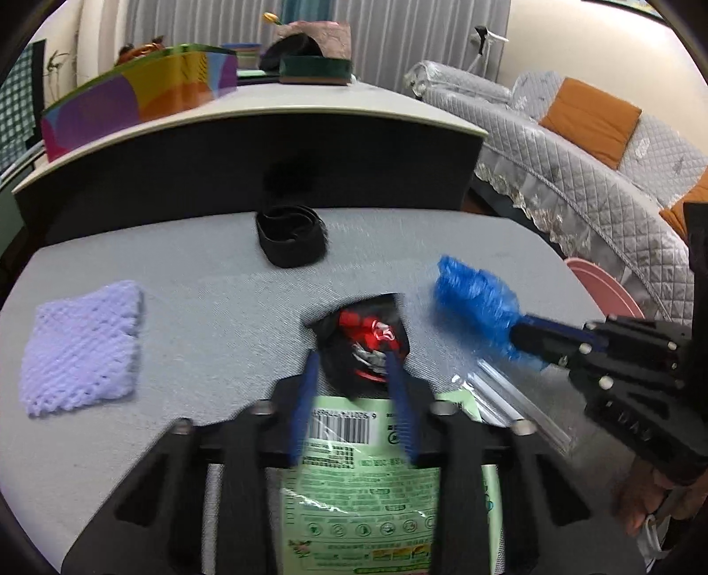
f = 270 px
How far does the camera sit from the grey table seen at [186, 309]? 6.1 inches.
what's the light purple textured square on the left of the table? a knitted cloth
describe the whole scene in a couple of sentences A dark gripper is at a grey tabletop holding a lilac knitted cloth, a black rolled strap, a black and red item, a blue plastic bag and a green packet. Another black gripper comes in from the right near the blue bag. Behind the table are a white-topped surface with a colourful box on it, grey curtains and a quilted sofa with orange cushions.
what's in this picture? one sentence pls A wrist-camera view of a robot gripper over a grey table with various small items on it, with a second gripper reaching in from the right.
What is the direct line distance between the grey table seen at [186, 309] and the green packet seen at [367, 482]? 5.9 inches.
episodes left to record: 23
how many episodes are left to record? There are 23 episodes left to record.
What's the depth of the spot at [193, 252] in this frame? 7.6 inches.
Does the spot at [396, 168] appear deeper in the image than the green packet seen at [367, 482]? Yes.
